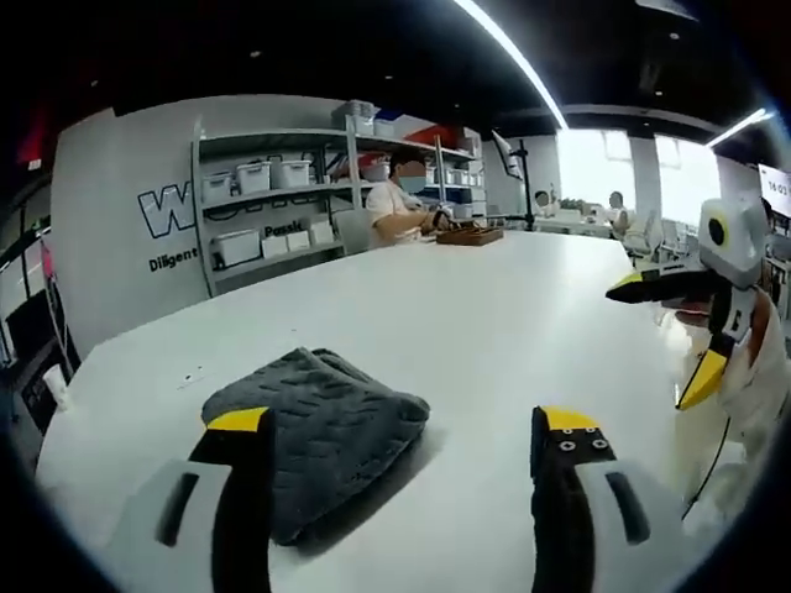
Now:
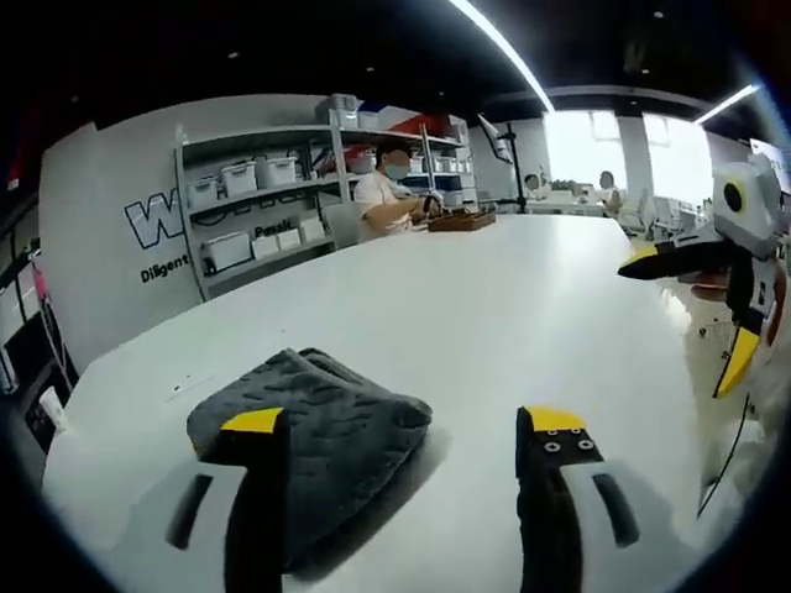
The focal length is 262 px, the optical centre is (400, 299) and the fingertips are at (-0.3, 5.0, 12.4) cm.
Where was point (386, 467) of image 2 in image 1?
[387, 454]
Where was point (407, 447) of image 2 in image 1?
[406, 438]
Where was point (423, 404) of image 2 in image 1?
[423, 402]
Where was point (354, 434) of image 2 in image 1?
[361, 424]
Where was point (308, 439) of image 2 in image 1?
[321, 426]
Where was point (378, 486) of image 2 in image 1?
[380, 470]
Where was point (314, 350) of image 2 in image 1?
[325, 350]
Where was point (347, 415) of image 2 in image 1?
[357, 408]
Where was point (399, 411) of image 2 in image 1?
[402, 406]
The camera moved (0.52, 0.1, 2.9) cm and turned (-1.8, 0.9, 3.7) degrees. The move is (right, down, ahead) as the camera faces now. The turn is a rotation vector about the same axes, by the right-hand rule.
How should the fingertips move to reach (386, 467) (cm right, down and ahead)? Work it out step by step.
Same point in image 1: (387, 454)
Lens distortion: too large to triangulate
Depth by eye ~ 14.3 cm
Right of the camera ~ -0.9 cm
Down from the camera ~ 10.8 cm
Offset = (right, down, depth) - fingertips = (-0.9, 10.8, 14.3) - (-0.3, 5.0, 12.4) = (-0.6, 5.8, 1.9) cm
If I closed now, would that point be between the fingertips? no
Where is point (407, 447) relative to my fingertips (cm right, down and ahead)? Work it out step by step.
Same point in image 1: (406, 438)
Lens distortion: too large to triangulate
Depth by eye ~ 15.7 cm
Right of the camera ~ 0.4 cm
Down from the camera ~ 10.1 cm
Offset = (right, down, depth) - fingertips = (0.4, 10.1, 15.7) - (-0.3, 5.0, 12.4) = (0.7, 5.1, 3.3) cm
If I closed now, would that point be between the fingertips? no
